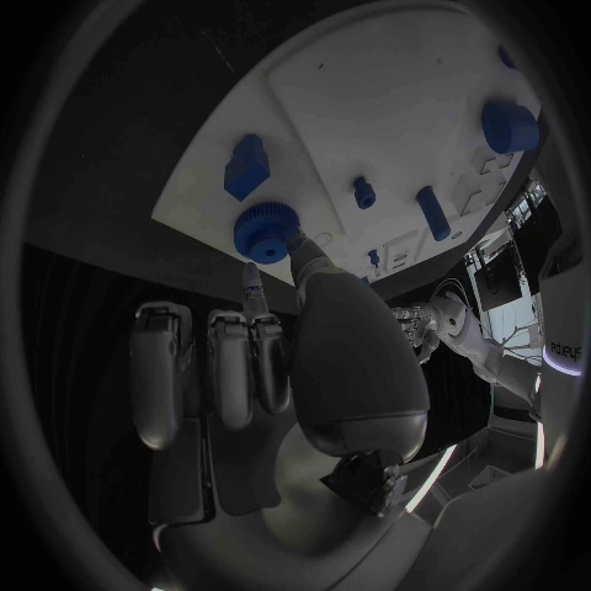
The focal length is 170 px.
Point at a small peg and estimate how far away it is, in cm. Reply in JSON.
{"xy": [363, 190], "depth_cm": 9.4}
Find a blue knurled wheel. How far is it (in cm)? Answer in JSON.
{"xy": [266, 229], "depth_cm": 12.5}
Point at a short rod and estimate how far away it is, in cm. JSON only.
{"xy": [432, 213], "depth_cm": 10.1}
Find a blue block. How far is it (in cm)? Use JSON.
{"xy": [245, 166], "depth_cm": 6.8}
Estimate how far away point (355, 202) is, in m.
0.118
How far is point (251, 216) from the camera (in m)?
0.118
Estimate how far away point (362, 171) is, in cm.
9.2
